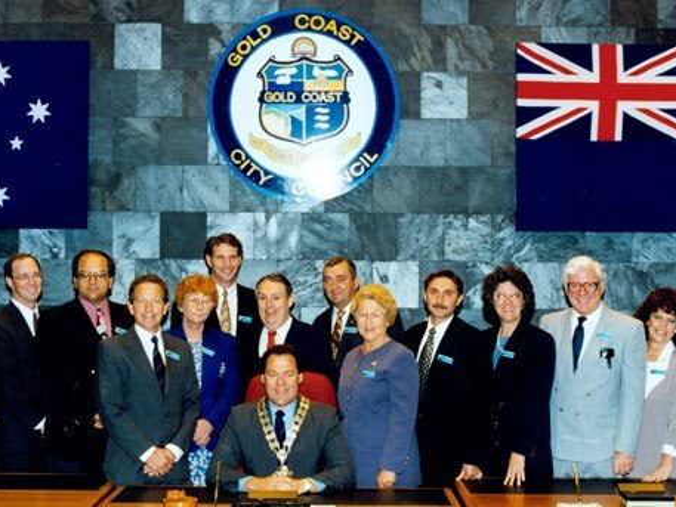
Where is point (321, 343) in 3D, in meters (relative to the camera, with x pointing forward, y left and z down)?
(6.25, 0.09, 0.49)

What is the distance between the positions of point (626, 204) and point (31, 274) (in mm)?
3952

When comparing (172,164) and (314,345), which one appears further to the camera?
(172,164)

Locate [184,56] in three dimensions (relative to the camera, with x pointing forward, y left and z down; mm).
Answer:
(7825, 1054, -1347)

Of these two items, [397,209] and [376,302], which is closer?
[376,302]

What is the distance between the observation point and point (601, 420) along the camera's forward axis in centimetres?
553

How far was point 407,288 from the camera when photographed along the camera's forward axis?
7799mm

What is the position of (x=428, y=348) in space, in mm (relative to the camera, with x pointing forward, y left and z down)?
(5806, -457, 480)

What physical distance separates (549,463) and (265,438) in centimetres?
145

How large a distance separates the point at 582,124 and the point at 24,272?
12.5 ft

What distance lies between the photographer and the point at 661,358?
18.8 feet

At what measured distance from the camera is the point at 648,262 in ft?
25.8

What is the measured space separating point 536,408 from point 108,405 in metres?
2.03

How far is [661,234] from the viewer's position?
25.8 ft

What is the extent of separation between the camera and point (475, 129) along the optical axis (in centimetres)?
785

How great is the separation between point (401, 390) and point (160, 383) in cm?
116

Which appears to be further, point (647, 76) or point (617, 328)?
point (647, 76)

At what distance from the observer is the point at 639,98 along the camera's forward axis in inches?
305

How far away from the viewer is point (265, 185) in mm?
7796

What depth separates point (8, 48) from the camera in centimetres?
775

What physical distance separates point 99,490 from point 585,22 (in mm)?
4835
